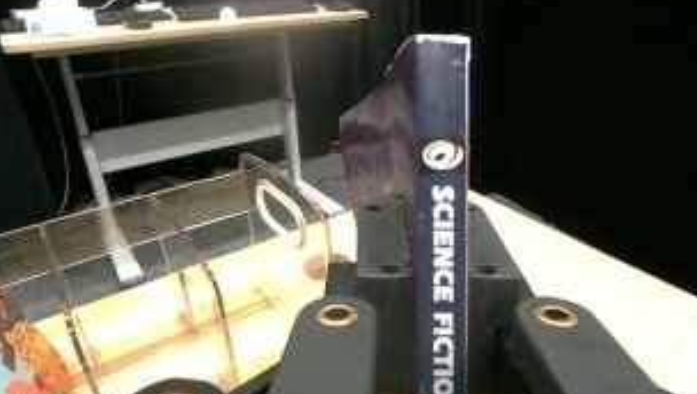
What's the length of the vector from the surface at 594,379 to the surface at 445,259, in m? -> Straight line: 0.025 meters.
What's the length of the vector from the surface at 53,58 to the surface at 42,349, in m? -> Straight line: 1.682 meters.
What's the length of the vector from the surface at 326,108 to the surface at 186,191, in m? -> Straight line: 2.097 meters.
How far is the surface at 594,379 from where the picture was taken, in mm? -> It's 57 millimeters away.
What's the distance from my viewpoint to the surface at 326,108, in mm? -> 2471 millimeters, roughly.
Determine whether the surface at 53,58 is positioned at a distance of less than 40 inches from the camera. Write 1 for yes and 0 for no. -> 0
